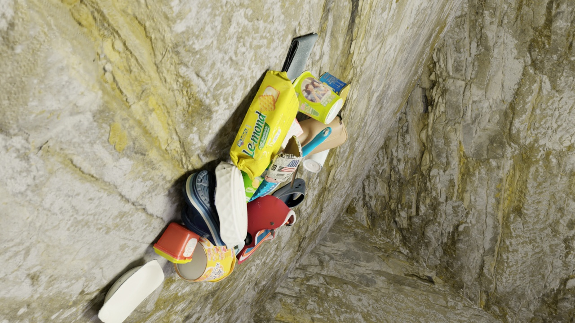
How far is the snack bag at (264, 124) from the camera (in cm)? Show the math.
Edge pixels: (286, 73), (239, 169)
Physical size across the line of sight ~ 24.6 cm
Size in pixels = sqrt((286 - 239)**2 + (169 - 73)**2) = 107 px
Focal length ~ 410 px
Distance = focal length * physical size / size in pixels = 410 * 24.6 / 107 = 94.3 cm
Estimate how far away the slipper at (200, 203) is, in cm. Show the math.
Edge pixels: (203, 169), (215, 245)
Physical size across the line of sight ~ 17.8 cm
Size in pixels = sqrt((215 - 203)**2 + (245 - 169)**2) = 77 px
Distance = focal length * physical size / size in pixels = 410 * 17.8 / 77 = 94.8 cm
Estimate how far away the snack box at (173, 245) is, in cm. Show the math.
Edge pixels: (157, 240), (191, 260)
Physical size across the line of sight ~ 9.1 cm
Size in pixels = sqrt((191 - 157)**2 + (260 - 240)**2) = 39 px
Distance = focal length * physical size / size in pixels = 410 * 9.1 / 39 = 95.7 cm
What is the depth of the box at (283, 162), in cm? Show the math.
Edge pixels: (298, 139), (264, 180)
Physical size across the line of sight ~ 13.3 cm
Size in pixels = sqrt((298 - 264)**2 + (180 - 139)**2) = 53 px
Distance = focal length * physical size / size in pixels = 410 * 13.3 / 53 = 102.9 cm
